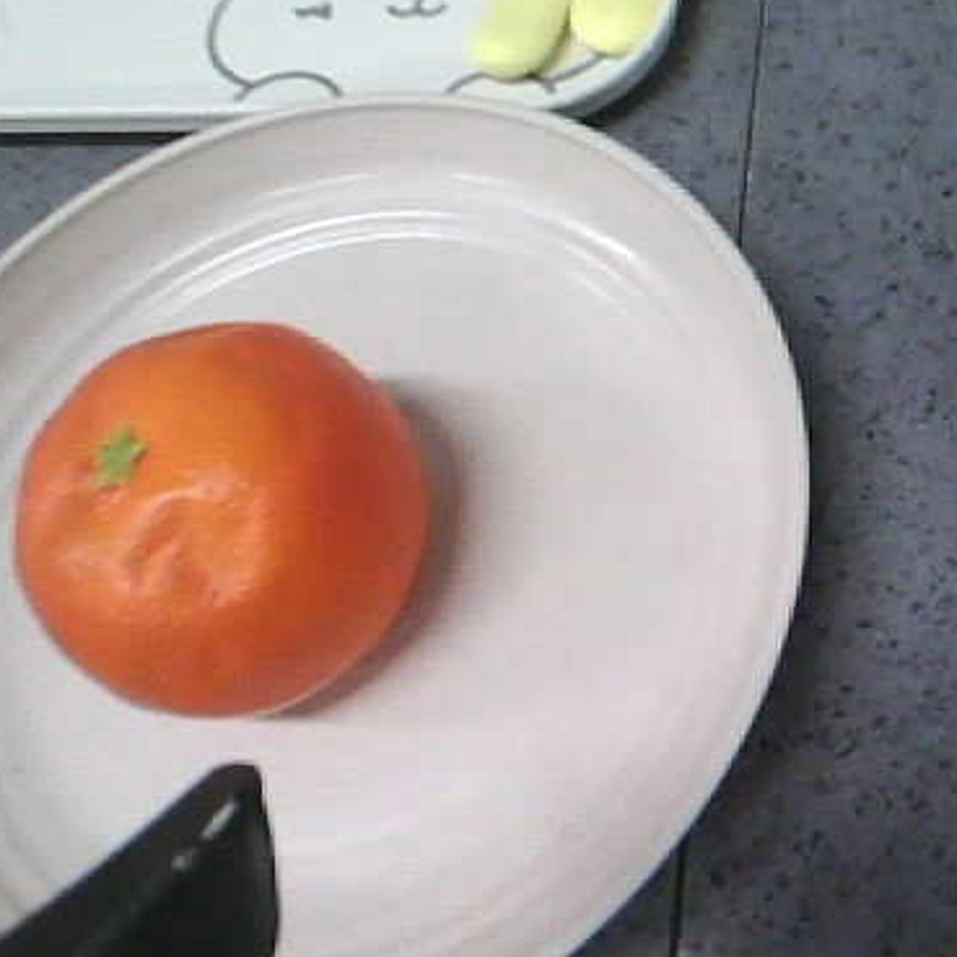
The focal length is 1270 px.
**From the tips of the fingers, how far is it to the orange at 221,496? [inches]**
Around 4.5 in.

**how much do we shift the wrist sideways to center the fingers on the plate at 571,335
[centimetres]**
1.2 cm to the left.

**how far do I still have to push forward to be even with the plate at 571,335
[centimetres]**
Around 16.6 cm.

